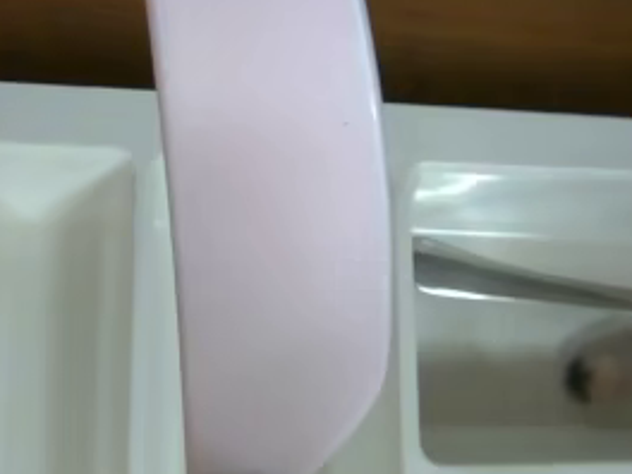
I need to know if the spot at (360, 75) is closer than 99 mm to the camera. yes
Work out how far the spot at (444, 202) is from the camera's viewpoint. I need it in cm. 28.2
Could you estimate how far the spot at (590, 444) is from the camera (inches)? 10.9
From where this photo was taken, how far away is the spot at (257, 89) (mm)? 71
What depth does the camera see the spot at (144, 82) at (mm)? 302
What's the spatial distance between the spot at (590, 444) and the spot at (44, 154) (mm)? 210
